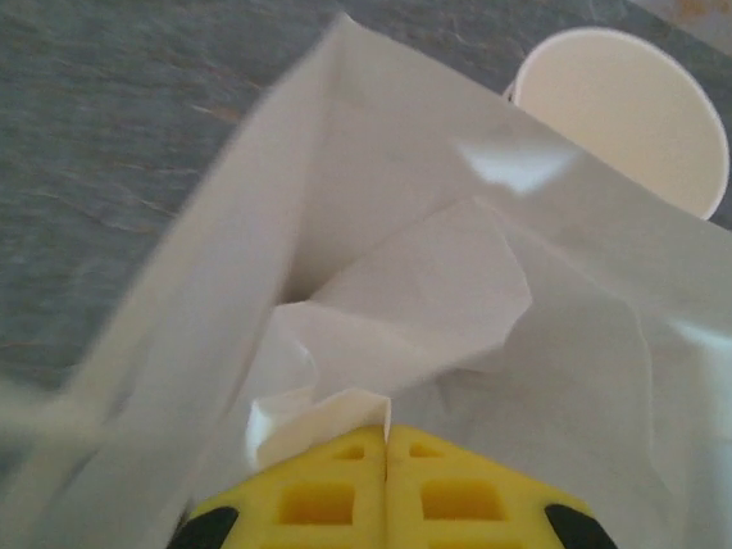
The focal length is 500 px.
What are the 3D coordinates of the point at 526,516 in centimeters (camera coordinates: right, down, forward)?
(2.0, 3.0, 6.1)

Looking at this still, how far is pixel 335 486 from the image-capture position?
7.1 cm

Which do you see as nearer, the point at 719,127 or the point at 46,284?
the point at 719,127

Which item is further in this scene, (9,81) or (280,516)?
(9,81)

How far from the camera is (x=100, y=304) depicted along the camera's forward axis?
313 millimetres

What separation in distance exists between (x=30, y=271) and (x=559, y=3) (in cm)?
48.5

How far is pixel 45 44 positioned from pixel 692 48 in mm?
567

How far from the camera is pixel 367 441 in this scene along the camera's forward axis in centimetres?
8.3

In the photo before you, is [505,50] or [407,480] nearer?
[407,480]

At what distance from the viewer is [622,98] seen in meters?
0.188

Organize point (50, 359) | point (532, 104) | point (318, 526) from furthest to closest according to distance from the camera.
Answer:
point (50, 359) > point (532, 104) > point (318, 526)

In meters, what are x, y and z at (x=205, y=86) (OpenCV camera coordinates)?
(-0.116, -0.137, 0.364)

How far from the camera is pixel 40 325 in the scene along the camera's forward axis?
30.4 cm

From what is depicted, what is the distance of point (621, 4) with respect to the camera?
1.551 feet

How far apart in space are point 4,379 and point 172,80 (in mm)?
220

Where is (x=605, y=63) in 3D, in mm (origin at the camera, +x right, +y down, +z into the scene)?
(94, -83, 189)

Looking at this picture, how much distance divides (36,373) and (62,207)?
104mm

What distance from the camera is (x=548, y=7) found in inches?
17.80

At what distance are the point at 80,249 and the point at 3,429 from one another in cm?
10.9

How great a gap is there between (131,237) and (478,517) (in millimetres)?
310

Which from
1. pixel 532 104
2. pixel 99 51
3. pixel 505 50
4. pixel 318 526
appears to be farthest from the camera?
pixel 505 50

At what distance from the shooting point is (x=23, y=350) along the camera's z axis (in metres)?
0.299

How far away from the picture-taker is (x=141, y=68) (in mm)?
358
